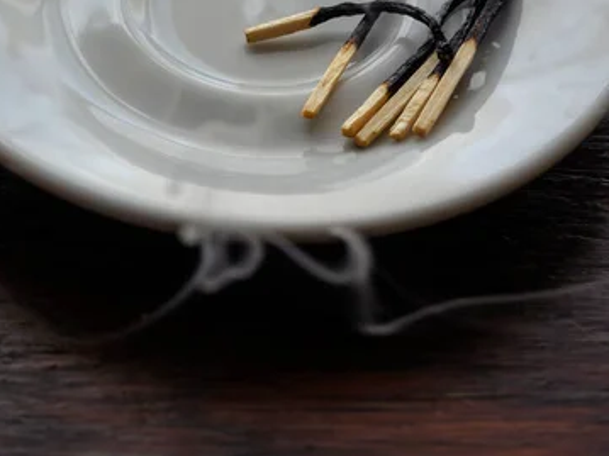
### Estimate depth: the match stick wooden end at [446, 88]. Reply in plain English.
About 28.3 cm.

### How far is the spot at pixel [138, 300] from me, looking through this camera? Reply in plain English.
About 27.0 cm.

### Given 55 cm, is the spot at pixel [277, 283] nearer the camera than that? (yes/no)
Yes

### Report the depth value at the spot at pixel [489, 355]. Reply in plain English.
Roughly 26.3 cm from the viewpoint.

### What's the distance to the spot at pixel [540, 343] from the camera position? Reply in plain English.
Close to 26.4 cm.

